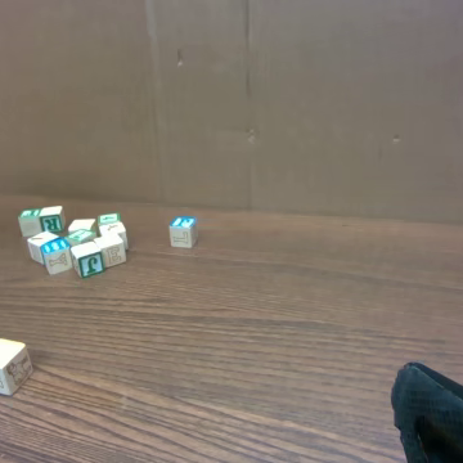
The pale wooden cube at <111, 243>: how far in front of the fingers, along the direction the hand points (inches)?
15.2
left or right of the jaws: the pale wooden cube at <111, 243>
left
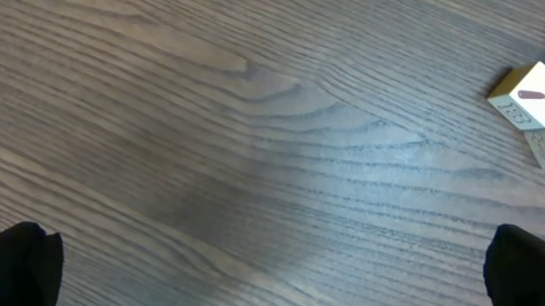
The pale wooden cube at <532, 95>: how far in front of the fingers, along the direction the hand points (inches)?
6.6
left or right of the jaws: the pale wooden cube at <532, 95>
right
